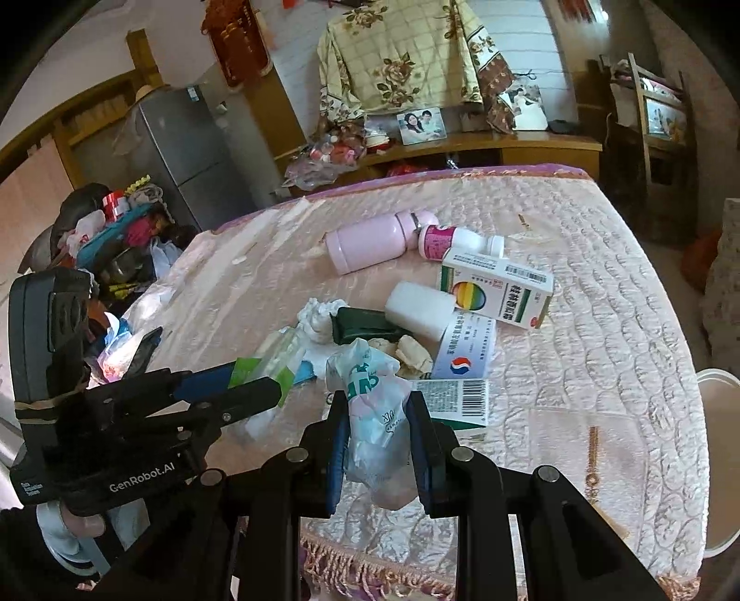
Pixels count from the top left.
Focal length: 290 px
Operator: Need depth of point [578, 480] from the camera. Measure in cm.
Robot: 13.6 centimetres
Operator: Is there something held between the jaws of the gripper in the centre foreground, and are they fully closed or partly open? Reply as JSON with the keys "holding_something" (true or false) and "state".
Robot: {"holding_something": true, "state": "partly open"}
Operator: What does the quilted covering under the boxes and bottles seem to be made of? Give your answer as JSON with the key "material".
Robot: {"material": "fabric"}
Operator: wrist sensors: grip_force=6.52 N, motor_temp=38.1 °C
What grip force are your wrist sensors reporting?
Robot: The reported grip force is 6.52 N.
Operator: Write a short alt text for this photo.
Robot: A black gripper holds a crumpled plastic bag over a quilted surface scattered with boxes and bottles in a cluttered room.
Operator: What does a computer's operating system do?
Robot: It manages the computer's hardware and lets other programs run on it.
